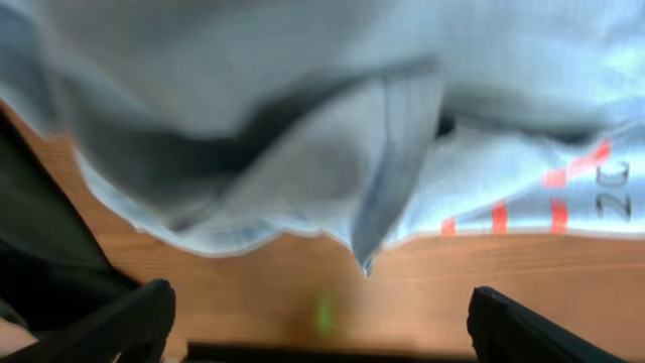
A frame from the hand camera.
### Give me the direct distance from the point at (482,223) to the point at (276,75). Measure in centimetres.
13.6 cm

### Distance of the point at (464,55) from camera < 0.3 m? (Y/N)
Y

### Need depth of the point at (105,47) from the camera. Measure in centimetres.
12.5 cm

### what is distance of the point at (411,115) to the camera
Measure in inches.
5.2 in

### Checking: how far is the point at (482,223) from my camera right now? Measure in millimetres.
181 mm

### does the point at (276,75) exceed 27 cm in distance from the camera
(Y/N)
N

